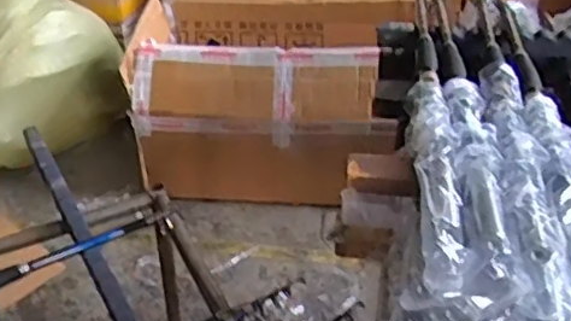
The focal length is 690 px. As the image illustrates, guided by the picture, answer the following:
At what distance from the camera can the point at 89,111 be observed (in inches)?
74.82

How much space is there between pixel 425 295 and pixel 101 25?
1550 mm

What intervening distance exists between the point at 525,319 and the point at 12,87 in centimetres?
155.6

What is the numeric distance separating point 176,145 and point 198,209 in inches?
6.66

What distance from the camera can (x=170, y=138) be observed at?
1630 millimetres

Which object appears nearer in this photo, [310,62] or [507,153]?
[507,153]

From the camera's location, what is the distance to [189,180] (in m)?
1.68

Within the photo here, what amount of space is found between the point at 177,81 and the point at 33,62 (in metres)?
0.50

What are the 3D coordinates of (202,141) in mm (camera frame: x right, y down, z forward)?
(-196, -44, 1613)

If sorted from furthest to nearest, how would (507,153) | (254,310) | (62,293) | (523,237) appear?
(62,293) > (254,310) > (507,153) > (523,237)

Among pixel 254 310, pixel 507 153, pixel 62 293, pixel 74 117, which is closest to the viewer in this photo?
pixel 507 153

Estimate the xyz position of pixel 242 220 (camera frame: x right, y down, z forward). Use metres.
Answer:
(-0.107, 0.147, 1.691)

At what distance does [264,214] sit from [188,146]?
0.814ft

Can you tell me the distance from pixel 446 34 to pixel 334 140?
60.1 cm

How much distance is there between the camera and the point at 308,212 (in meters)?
1.64

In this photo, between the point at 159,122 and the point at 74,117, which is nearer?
the point at 159,122

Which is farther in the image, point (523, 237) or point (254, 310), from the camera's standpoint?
point (254, 310)

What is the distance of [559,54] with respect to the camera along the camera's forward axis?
968 millimetres

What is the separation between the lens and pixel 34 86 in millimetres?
1804

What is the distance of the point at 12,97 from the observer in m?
1.80

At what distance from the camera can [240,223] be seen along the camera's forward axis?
66.57 inches

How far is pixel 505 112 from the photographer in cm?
75.9

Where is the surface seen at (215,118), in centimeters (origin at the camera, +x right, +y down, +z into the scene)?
(-16.4, -9.6, 157.8)
